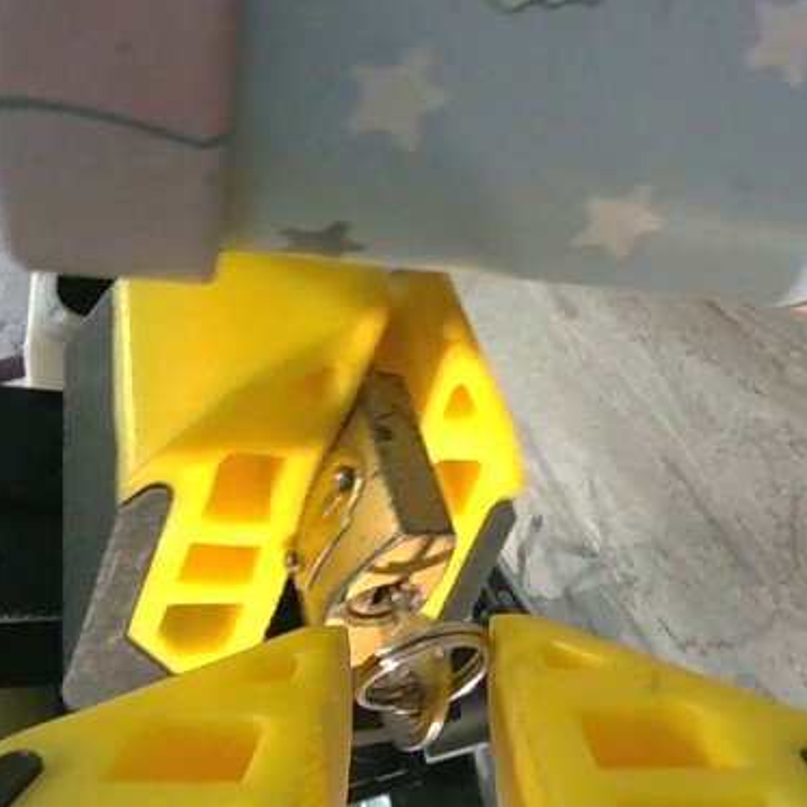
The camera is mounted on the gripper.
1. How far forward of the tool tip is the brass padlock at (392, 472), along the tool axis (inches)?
Roughly 0.5 in.
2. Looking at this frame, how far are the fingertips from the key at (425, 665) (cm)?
Roughly 0.6 cm.
